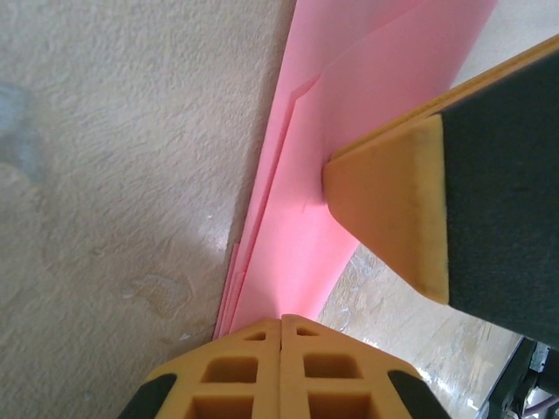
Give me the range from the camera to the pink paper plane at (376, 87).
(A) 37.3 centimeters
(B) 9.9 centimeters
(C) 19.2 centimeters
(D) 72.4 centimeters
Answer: B
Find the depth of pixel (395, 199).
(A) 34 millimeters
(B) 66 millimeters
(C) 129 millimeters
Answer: B
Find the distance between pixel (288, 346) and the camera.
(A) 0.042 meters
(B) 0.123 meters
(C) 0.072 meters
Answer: C
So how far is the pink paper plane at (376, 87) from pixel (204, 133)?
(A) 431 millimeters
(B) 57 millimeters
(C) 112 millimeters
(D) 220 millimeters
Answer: B
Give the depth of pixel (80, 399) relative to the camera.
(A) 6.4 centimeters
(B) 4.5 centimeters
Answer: A
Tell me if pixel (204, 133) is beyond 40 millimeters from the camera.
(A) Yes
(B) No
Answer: A
